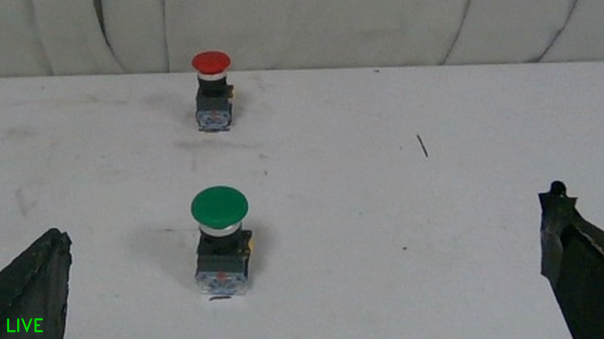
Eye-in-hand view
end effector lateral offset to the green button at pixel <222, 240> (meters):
0.017 left
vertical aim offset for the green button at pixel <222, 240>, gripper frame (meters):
0.207 down
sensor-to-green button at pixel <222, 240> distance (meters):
0.390
